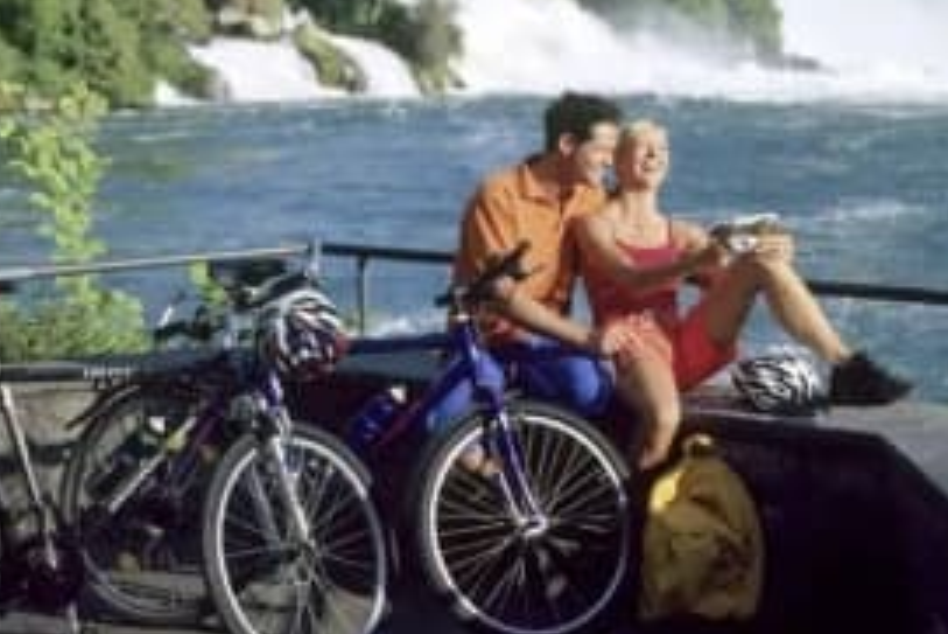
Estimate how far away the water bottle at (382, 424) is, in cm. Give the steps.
Endpoints: (400, 382), (362, 455)
True size ≈ 21.3 cm
Size in the image = √((400 - 362)² + (455 - 382)²) = 82 px
Focal length ≈ 2090 px
Depth = focal length · true size / size in the image = 2090 · 21.3 / 82 = 542.9 cm
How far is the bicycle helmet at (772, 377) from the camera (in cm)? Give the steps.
Endpoints: (729, 381), (826, 381)
True size ≈ 25.2 cm
Size in the image = 826 - 729 = 97 px
Depth = focal length · true size / size in the image = 2090 · 25.2 / 97 = 543.0 cm
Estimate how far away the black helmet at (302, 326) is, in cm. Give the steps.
Endpoints: (253, 334), (349, 334)
True size ≈ 23.2 cm
Size in the image = 349 - 253 = 96 px
Depth = focal length · true size / size in the image = 2090 · 23.2 / 96 = 505.1 cm
